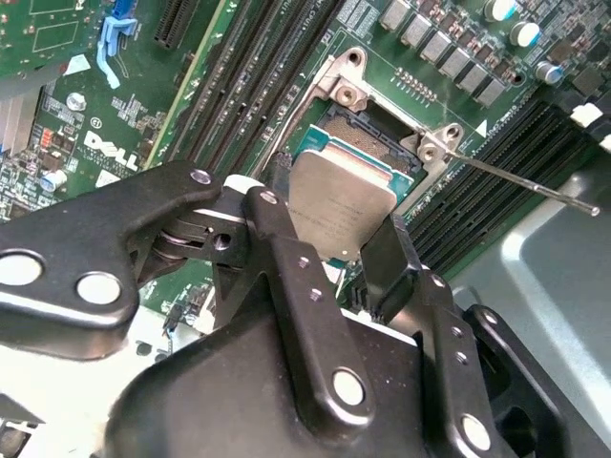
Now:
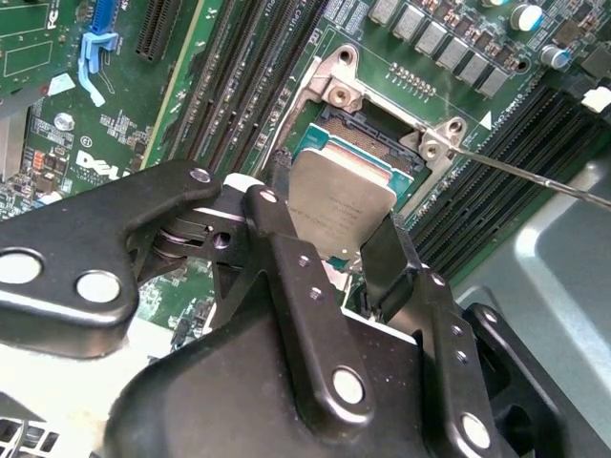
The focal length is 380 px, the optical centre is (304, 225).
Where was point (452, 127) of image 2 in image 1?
[449, 132]
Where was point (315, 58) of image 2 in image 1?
[328, 57]
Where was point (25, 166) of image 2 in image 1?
[32, 143]
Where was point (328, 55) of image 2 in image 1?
[338, 56]
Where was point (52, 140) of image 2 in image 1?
[62, 119]
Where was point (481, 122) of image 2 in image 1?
[477, 129]
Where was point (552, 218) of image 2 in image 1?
[537, 225]
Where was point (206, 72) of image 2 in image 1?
[220, 63]
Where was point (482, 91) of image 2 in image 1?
[480, 100]
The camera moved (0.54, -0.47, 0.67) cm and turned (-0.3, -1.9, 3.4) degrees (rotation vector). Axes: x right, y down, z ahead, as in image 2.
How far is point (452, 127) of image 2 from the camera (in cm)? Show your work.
In image 1: (449, 132)
Lens distortion: small
Corrected for the turn = (449, 132) rotated by (0.3, 1.9, -3.4) degrees = (458, 120)
Parallax in y = 120 - 127 = -7 px, too small to triangulate
Estimated depth ≈ 16.2 cm
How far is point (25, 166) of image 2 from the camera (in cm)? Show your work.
In image 1: (32, 143)
Lens distortion: small
Corrected for the turn = (32, 143) rotated by (0.3, 1.9, -3.4) degrees = (46, 158)
Parallax in x = 46 - 25 = 21 px
Pixels from centre = 46 - 304 = -258 px
Depth = (focal length · move right - pixels from centre · move ahead) / parallax = (380 · 0.54 - (-258) · 0.67) / 21 = (205.2 - (-172.86)) / 21 = 378.06 / 21 = 18.0 cm
